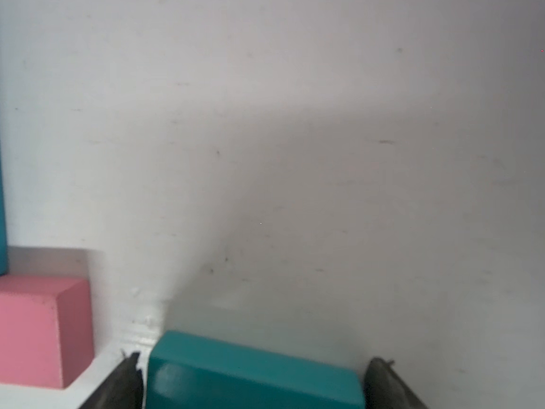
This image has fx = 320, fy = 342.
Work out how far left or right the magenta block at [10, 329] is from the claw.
0.075 metres to the left
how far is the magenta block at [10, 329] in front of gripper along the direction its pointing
~0.007 metres
